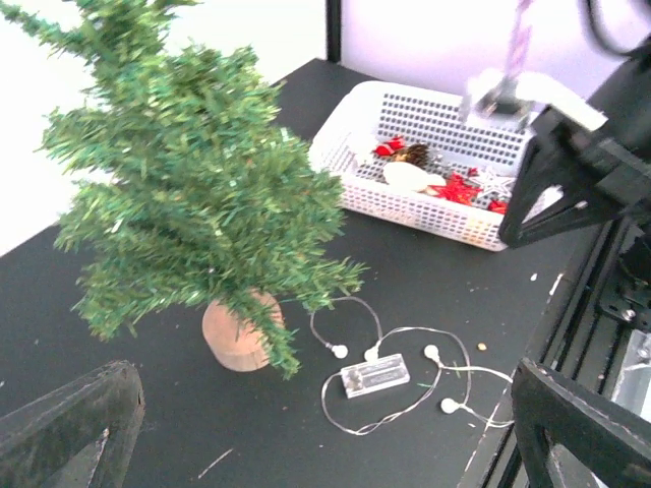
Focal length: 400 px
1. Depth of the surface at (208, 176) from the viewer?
It's 0.249 m away.
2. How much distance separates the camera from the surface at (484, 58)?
Somewhere near 0.819 m.
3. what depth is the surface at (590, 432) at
It's roughly 0.067 m from the lens.
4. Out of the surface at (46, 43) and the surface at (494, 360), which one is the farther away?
That would be the surface at (494, 360).
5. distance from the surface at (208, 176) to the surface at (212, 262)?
About 0.130 m.
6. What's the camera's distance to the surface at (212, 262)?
It's roughly 0.361 m from the lens.
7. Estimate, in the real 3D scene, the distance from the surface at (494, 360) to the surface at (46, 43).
It comes to 0.523 m.
